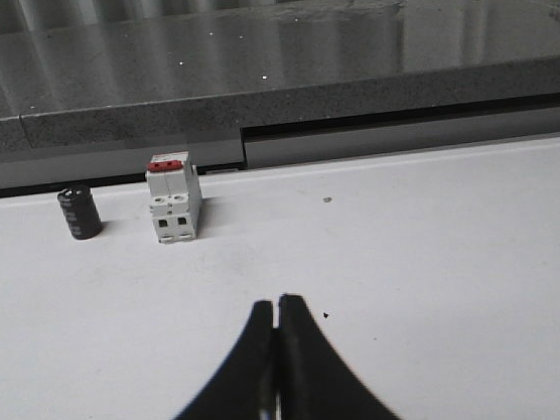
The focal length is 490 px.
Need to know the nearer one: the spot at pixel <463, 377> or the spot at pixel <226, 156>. the spot at pixel <463, 377>
